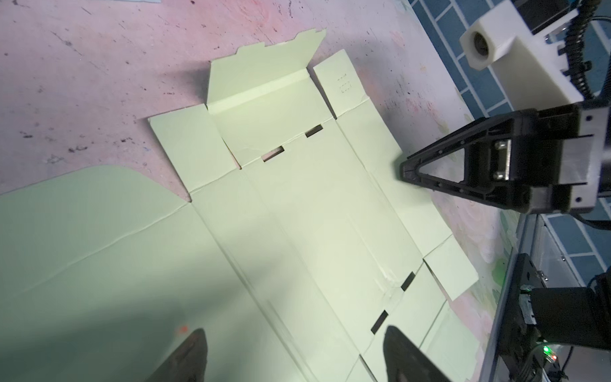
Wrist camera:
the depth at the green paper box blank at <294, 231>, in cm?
16.2 centimetres.
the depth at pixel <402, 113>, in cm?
32.4 centimetres.
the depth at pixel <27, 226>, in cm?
9.0 centimetres.
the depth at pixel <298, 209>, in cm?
17.0 centimetres.
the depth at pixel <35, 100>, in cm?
10.8 centimetres.
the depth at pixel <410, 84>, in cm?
37.0 centimetres.
